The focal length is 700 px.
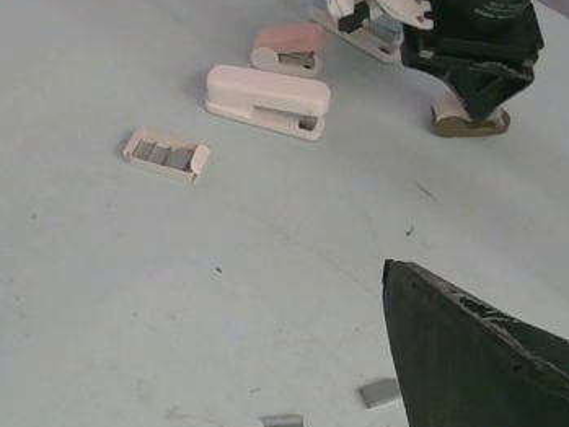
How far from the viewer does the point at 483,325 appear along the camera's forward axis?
0.108 metres

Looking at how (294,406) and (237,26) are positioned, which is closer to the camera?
(294,406)

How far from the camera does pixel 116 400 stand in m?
0.450

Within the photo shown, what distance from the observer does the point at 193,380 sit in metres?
0.467

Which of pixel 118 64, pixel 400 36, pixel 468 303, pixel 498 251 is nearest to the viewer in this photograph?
pixel 468 303

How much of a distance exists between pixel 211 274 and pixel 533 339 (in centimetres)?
42.5

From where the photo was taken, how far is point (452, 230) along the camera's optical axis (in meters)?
0.583

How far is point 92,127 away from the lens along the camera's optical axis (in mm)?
583

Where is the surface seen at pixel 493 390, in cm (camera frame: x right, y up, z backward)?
(2.8, -2.4, -10.2)

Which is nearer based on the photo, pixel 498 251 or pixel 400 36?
pixel 498 251

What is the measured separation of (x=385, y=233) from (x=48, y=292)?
26.4 centimetres

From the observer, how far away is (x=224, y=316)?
0.500 m

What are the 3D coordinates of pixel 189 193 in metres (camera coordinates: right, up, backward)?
(-0.078, 0.016, -0.560)

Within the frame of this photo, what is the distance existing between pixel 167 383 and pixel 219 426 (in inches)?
1.73

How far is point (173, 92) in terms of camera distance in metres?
0.623

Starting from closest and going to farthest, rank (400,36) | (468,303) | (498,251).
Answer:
(468,303)
(498,251)
(400,36)

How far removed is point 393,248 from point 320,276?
6.7cm

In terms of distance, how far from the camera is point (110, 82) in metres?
0.618

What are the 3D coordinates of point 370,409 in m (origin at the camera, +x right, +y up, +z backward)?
(0.055, -0.130, -0.480)

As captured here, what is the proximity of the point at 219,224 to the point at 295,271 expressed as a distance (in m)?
0.070

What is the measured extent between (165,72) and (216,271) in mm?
217

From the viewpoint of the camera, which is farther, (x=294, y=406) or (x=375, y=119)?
(x=375, y=119)

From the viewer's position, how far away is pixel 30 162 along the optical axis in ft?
1.803
